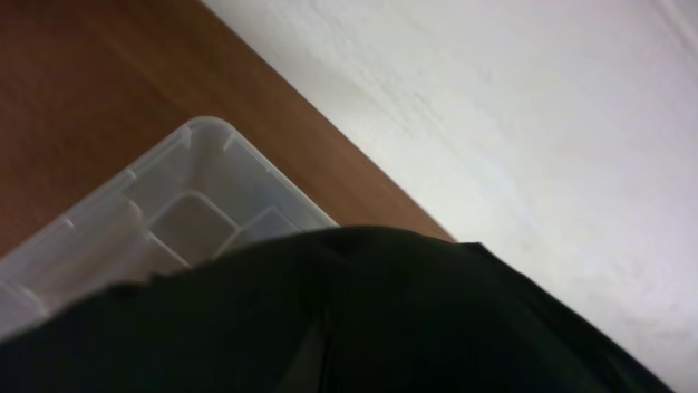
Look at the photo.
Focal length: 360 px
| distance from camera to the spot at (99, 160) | 38 centimetres |
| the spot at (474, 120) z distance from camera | 44 centimetres |
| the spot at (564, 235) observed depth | 49 centimetres |
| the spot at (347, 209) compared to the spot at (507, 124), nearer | The spot at (507, 124) |
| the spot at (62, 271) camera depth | 27 centimetres |
